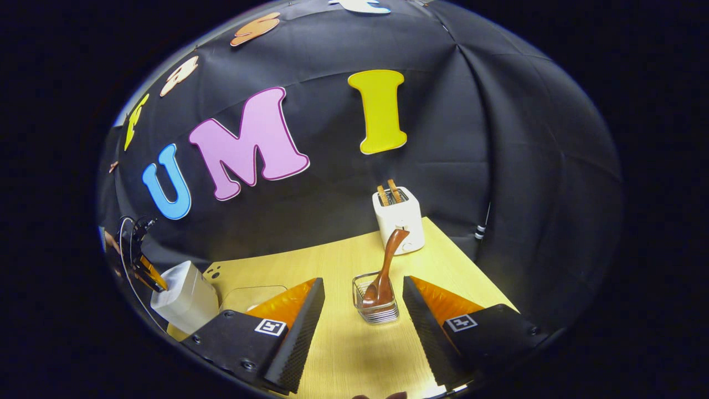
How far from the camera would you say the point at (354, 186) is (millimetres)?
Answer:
583
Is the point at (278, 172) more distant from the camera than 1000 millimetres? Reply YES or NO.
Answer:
NO
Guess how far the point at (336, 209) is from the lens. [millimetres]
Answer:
615
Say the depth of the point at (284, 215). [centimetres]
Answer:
58.5
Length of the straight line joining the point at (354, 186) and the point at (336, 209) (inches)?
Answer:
4.4
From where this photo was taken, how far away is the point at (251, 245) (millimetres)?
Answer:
634
